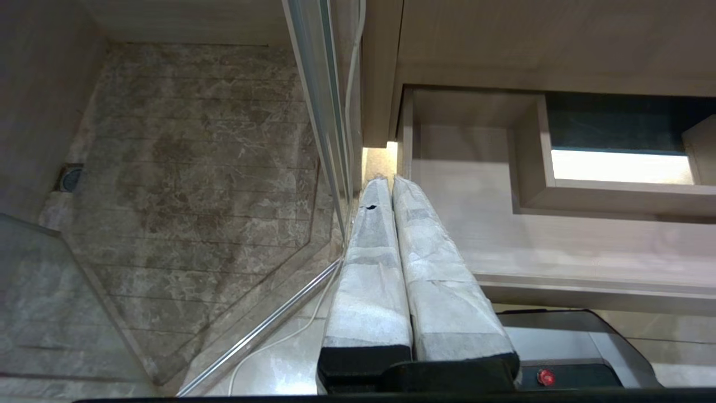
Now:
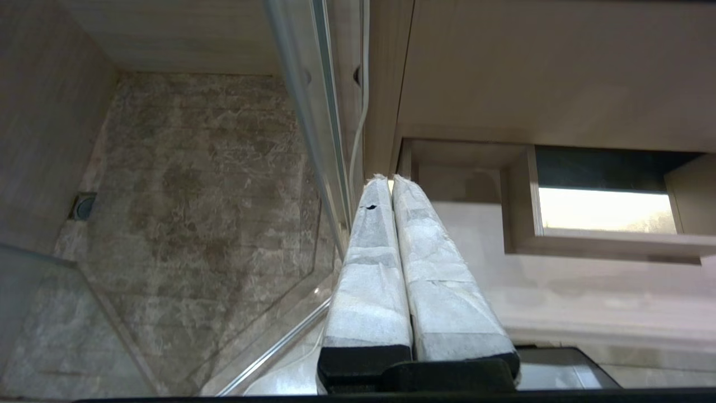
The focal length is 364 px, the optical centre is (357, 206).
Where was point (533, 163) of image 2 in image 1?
[544, 113]
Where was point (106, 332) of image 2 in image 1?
[91, 305]
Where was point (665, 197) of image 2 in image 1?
[683, 156]
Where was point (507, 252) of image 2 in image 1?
[515, 211]
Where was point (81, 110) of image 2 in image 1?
[68, 78]
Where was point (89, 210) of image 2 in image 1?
[76, 181]
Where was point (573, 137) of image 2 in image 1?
[585, 79]
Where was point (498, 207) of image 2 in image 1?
[505, 166]
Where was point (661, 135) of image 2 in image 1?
[683, 72]
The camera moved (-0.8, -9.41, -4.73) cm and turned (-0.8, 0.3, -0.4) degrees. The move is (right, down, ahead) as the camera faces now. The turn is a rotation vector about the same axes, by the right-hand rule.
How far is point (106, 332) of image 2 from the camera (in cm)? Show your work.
In image 1: (91, 305)
Lens distortion: small
With the camera's turn undone = (91, 305) rotated by (0.8, -0.3, 0.4) degrees = (88, 298)
Shift in y = 298 - 332 = -34 px
Pixels from centre = 298 - 206 = 92 px
Depth = (focal length * move down - pixels from centre * move ahead) / shift = (364 * (-9.41) - 92 * (-4.73)) / (-34) = (-3425.24 - (-435.16)) / (-34) = -2990.08 / (-34) = 87.9 cm
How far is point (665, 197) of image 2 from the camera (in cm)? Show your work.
In image 1: (683, 156)
Lens distortion: small
With the camera's turn undone = (683, 156) rotated by (0.8, -0.3, 0.4) degrees = (681, 153)
Shift in y = 153 - 197 = -44 px
Pixels from centre = 153 - 206 = -53 px
Depth = (focal length * move down - pixels from centre * move ahead) / shift = (364 * (-9.41) - (-53) * (-4.73)) / (-44) = (-3425.24 - 250.69) / (-44) = -3675.93 / (-44) = 83.5 cm
